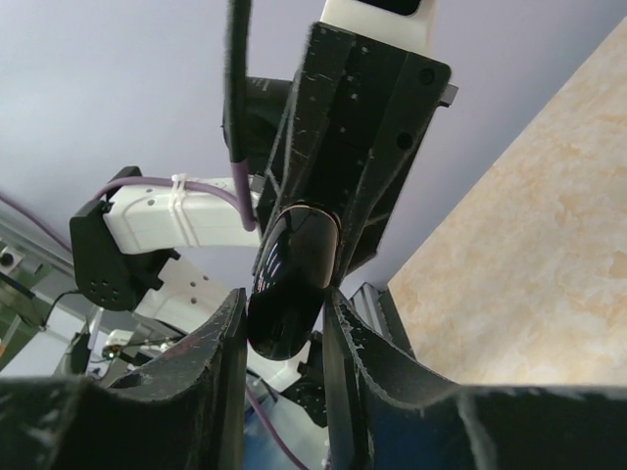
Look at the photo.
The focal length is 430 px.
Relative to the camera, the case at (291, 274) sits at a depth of 12.4 cm.
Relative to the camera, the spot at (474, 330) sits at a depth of 51.0 cm.
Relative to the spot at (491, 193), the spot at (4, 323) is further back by 330.3 cm.
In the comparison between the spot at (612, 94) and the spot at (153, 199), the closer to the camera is the spot at (153, 199).
